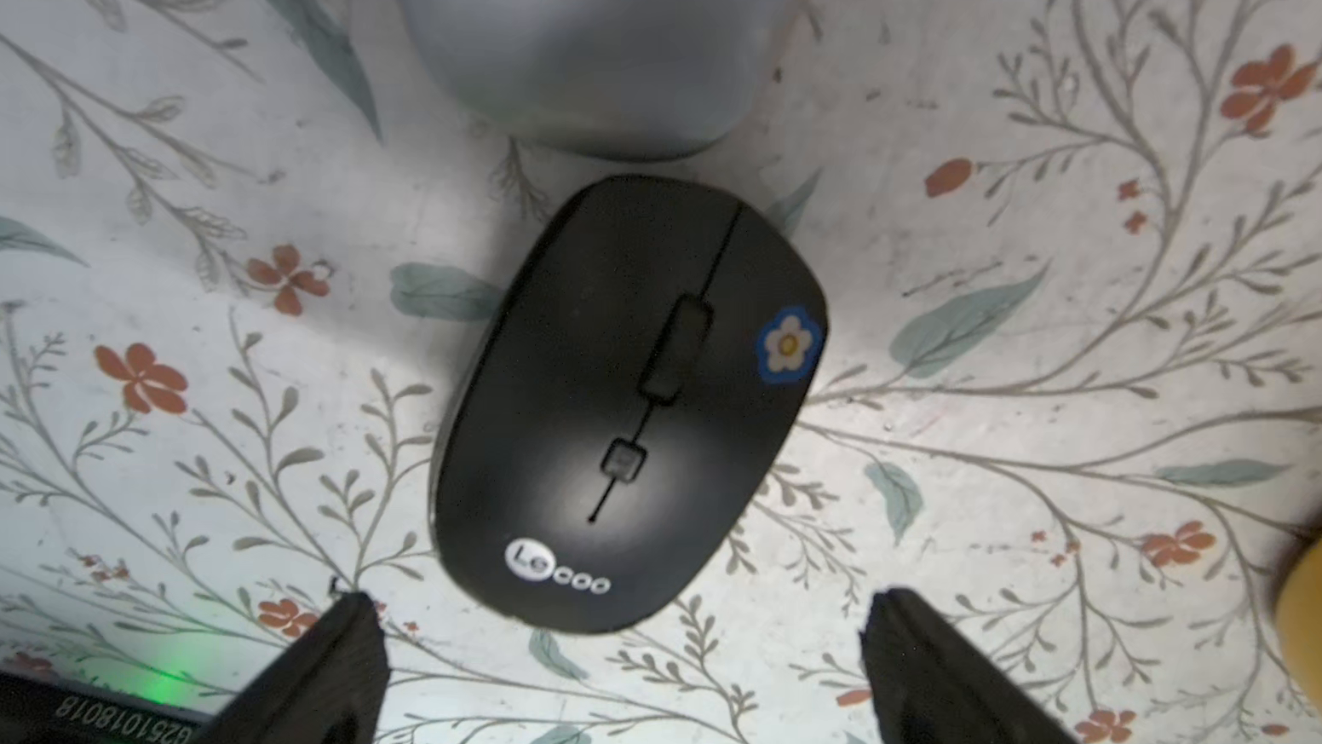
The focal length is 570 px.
Of the black mouse at (635,389) and the flower sticker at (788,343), the narrower object in reality is the flower sticker.
In this shot, the vertical image direction of the black mouse at (635,389) with respect to the grey mouse at (640,62) is down.
For the flower sticker at (788,343) to end up where the black mouse at (635,389) is, the camera-frame move is 26 mm left, 7 mm down and 3 mm back.
